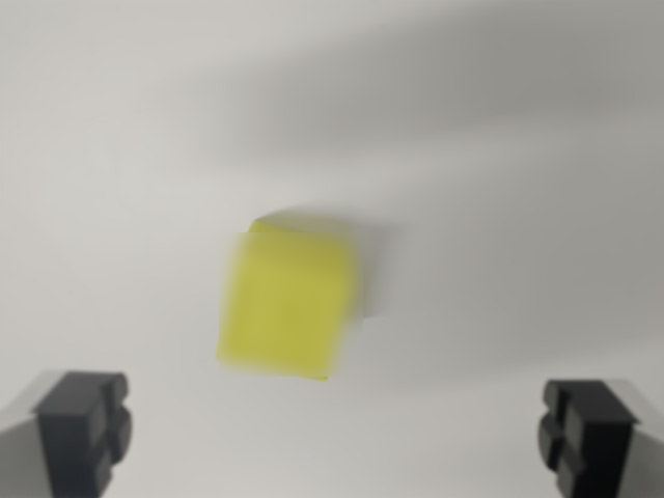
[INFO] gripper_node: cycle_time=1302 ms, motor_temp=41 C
Tell me how far into the scene the plain white tabletop seen at 126,156 sits, measured from the camera.
Answer:
27.2 centimeters.
Identify the one closer to the camera: point 223,343 or point 409,244.
Answer:
Point 223,343.
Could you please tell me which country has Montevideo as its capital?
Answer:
Uruguay
Tell me how far it is between the small yellow cube seen at 287,304 and the plain white tabletop seen at 126,156.
Answer:
11.9 centimeters.
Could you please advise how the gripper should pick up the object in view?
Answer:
Line the two fingers up with opposite sides of the yellow block, then lower and close them gently.
How far from the camera would you say point 558,107 is?
Answer:
26.9 centimeters.
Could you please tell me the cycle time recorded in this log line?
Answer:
1302 ms
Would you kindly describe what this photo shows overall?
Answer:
A single yellow, block-like object, slightly blurred, sits near the middle of a pale, otherwise empty surface. Two dark gripper fingers show at the lower left and lower right corners, and soft shadows fall across the upper and right parts of the scene.
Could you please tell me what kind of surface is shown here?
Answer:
It is a plain, smooth, whitish-grey surface with soft shadows on it.
